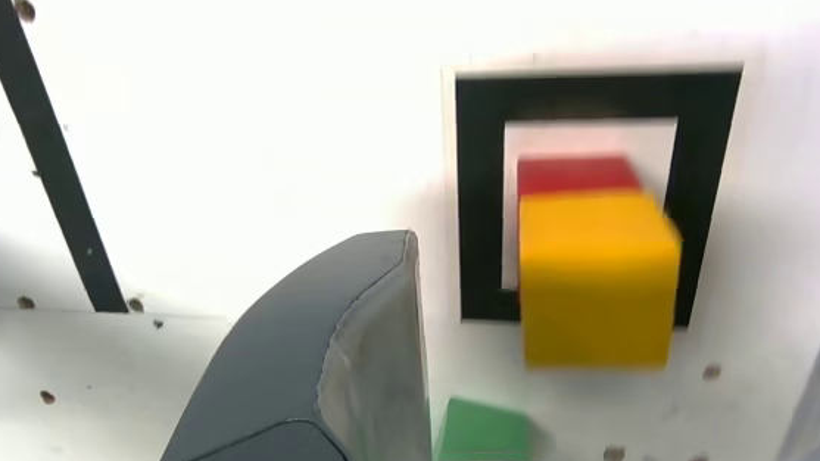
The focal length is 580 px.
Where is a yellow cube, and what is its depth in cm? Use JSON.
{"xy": [599, 252], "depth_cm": 15.5}
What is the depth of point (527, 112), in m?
0.211
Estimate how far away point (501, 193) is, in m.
0.228
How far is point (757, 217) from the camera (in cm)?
21.6
